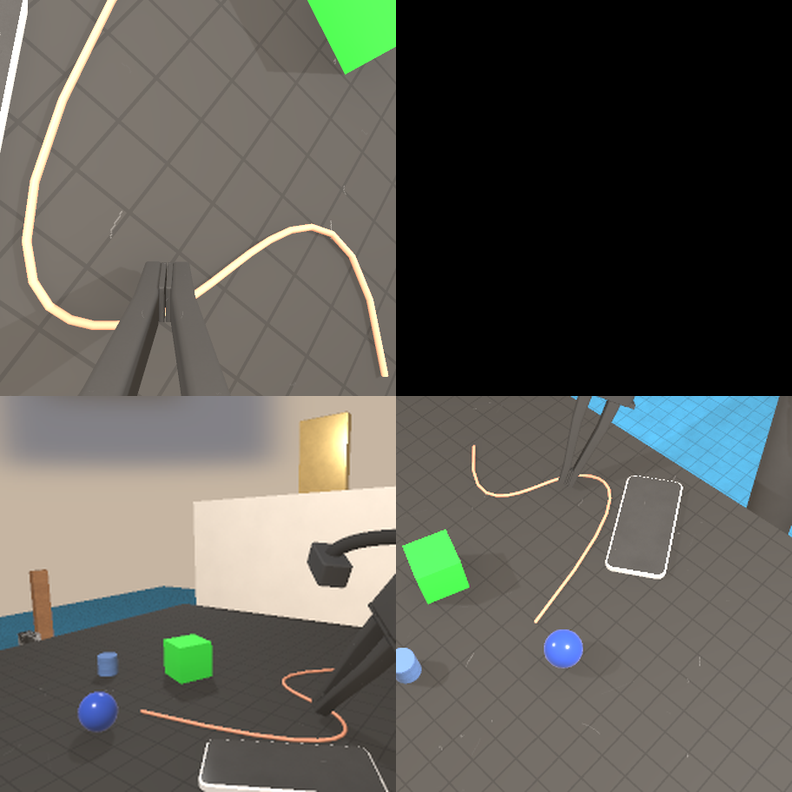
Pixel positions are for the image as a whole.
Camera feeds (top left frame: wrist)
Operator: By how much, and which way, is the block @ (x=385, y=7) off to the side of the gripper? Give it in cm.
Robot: right 11.5cm
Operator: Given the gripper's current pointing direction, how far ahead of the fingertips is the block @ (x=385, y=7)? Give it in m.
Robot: 0.077m
